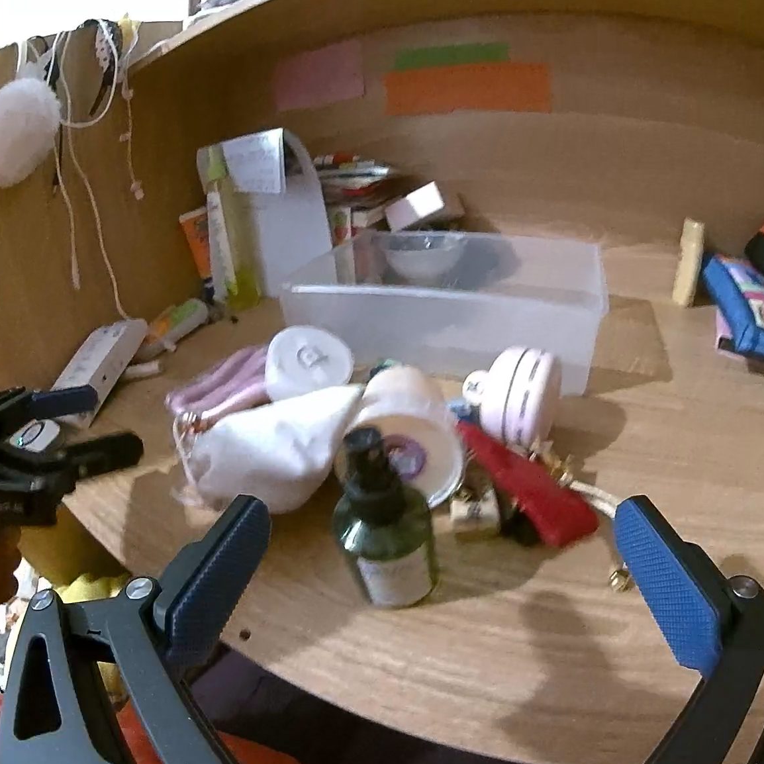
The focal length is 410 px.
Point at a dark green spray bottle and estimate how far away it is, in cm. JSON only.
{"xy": [385, 534], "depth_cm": 14.5}
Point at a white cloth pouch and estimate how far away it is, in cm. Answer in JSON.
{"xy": [269, 452], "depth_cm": 18.0}
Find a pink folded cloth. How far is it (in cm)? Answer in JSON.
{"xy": [220, 385], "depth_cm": 30.2}
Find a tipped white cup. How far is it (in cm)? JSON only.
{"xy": [412, 432], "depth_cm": 19.4}
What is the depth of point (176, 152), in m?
0.41
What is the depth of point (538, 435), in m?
0.23
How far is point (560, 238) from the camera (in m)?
0.47
